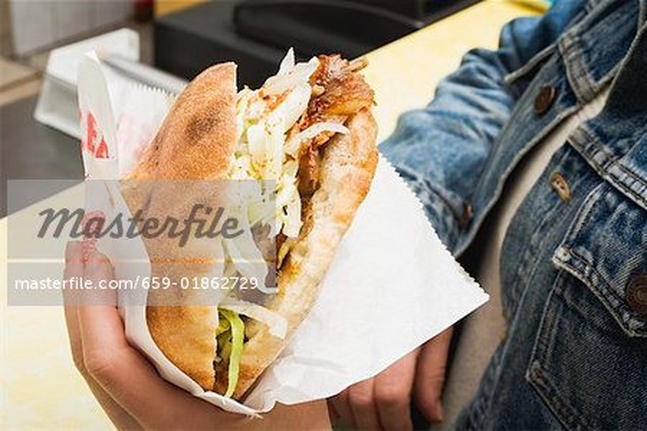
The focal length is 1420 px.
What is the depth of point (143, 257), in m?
0.65
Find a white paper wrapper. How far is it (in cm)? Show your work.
Location: (355, 289)
Endpoints: (85, 154), (427, 338)
Size in pixels = √((427 − 85)² + (338 − 154)²) = 388 px
True size ≈ 19.8 cm
Distance = focal length × true size ÷ size in pixels = 1420 × 19.8 ÷ 388 = 72.5 cm
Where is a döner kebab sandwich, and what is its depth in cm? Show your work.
Location: (308, 206)
Endpoints: (207, 390), (305, 62)
Size in pixels = √((305 − 207)² + (390 − 62)²) = 342 px
True size ≈ 16.7 cm
Distance = focal length × true size ÷ size in pixels = 1420 × 16.7 ÷ 342 = 69.3 cm
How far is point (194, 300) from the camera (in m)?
0.66
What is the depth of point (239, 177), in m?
0.68
